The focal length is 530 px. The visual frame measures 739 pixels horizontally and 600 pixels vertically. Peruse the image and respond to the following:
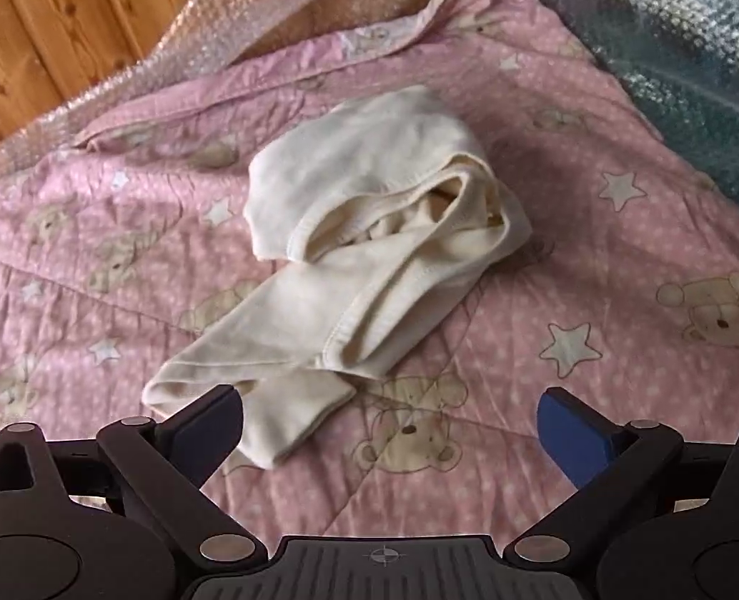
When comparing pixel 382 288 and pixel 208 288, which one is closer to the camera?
pixel 382 288

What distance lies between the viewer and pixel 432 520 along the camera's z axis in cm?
21.6

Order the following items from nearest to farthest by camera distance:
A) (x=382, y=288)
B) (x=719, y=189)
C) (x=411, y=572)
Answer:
(x=411, y=572) < (x=382, y=288) < (x=719, y=189)

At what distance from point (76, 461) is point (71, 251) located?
367 mm

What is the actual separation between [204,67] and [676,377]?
0.45m

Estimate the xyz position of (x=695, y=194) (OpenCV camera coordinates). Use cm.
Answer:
(19.5, -6.1, 27.2)

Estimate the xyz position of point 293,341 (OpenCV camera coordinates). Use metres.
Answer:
(-0.038, 0.021, 0.265)

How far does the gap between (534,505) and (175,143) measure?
1.306 feet

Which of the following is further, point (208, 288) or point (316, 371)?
point (208, 288)

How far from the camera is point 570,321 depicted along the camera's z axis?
252mm

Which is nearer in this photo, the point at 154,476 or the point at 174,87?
the point at 154,476

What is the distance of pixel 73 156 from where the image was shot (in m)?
0.46

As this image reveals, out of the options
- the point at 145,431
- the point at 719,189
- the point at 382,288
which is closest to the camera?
the point at 145,431

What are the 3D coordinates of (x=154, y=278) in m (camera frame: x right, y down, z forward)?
(-0.148, -0.014, 0.346)

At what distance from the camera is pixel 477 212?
10.05 inches

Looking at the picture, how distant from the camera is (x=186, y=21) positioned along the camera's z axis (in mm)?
414

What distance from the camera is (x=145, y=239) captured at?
14.68 inches

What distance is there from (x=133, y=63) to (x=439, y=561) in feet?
1.74

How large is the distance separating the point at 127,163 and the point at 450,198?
299mm

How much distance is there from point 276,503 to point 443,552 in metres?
0.19

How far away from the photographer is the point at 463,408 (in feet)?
0.80

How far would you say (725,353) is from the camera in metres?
0.22

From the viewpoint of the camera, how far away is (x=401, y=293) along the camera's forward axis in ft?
0.82
